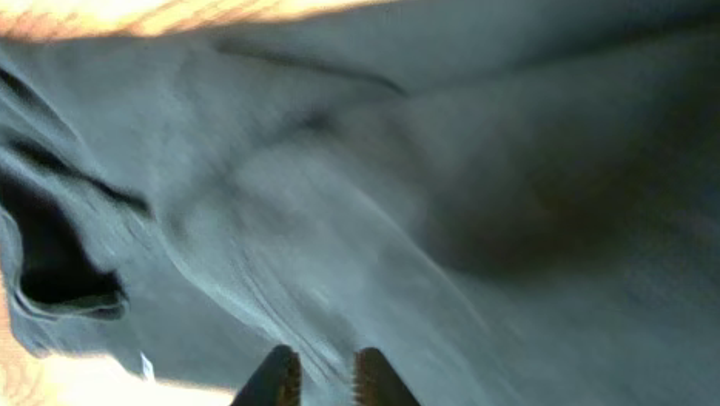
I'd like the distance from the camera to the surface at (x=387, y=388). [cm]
7.4 cm.

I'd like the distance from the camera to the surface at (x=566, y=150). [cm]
12.5 cm.

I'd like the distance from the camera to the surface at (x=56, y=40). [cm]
18.9 cm.

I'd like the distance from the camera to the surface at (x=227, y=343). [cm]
21.9 cm.

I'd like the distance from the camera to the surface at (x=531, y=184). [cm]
13.2 cm.

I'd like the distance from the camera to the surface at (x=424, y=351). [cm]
16.2 cm.

